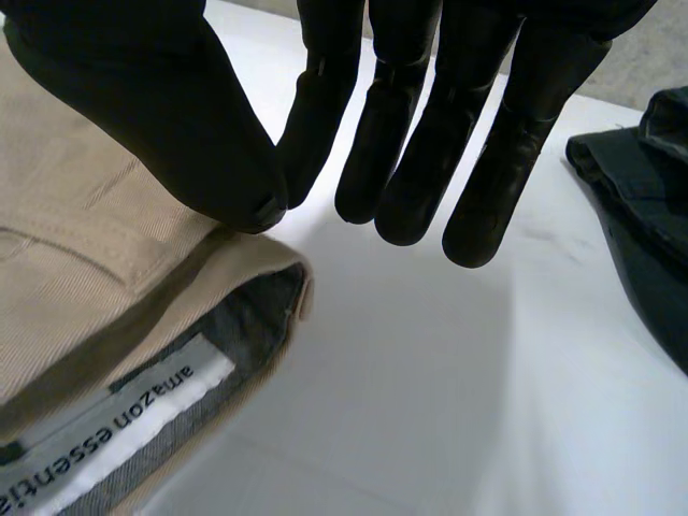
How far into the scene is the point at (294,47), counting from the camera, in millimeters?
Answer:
436 millimeters.
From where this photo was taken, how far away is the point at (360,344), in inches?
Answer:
5.7 inches.
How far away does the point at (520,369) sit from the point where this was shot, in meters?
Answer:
0.148 meters.
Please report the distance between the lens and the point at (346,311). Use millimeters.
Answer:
156 millimeters.
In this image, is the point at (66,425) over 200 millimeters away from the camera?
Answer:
No.
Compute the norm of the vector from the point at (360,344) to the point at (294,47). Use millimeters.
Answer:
384 millimeters.
